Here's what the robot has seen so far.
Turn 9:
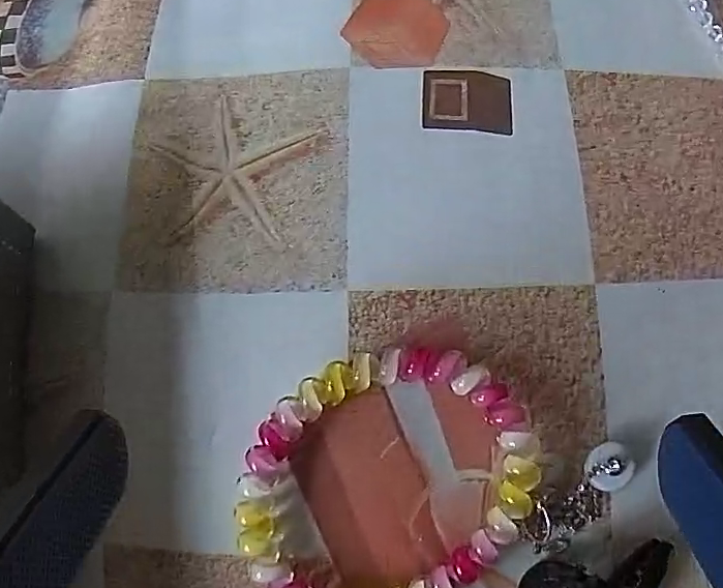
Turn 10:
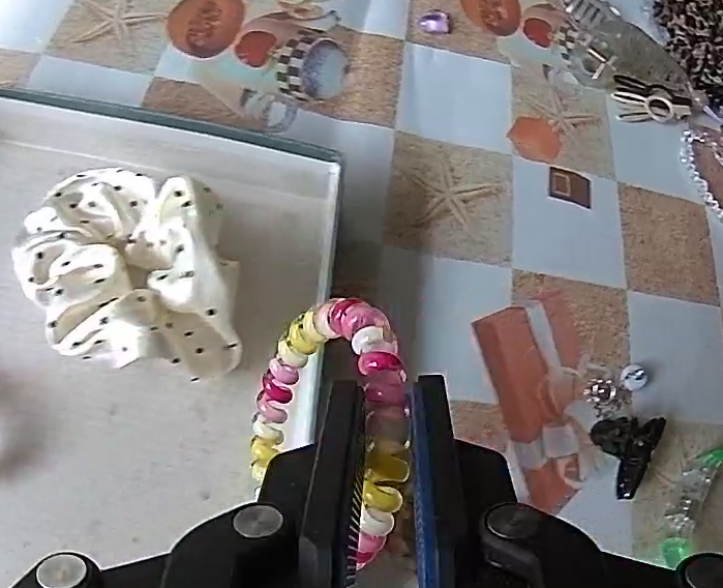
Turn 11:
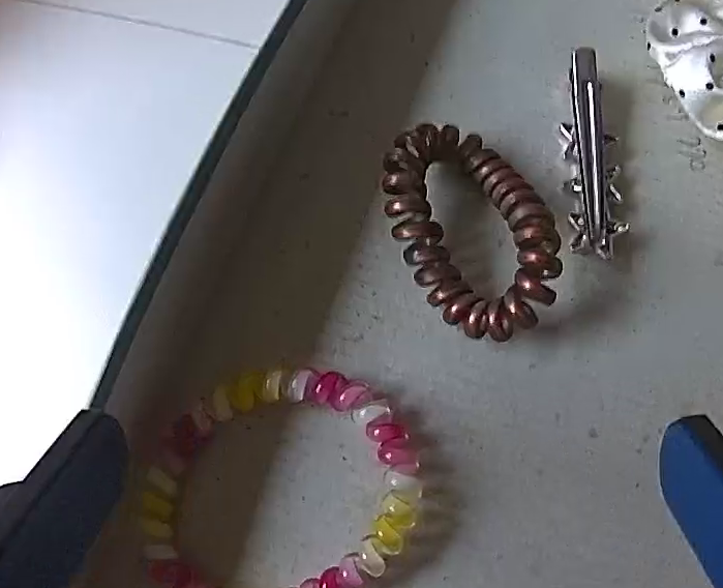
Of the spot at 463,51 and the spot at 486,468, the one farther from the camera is the spot at 463,51.
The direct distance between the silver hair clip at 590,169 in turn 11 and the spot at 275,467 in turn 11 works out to 11.7 cm.
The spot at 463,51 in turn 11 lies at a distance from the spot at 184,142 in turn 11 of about 73.5 cm.
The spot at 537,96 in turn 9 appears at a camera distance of 17.3 cm.
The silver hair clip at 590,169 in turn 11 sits 16.8 cm from the camera.
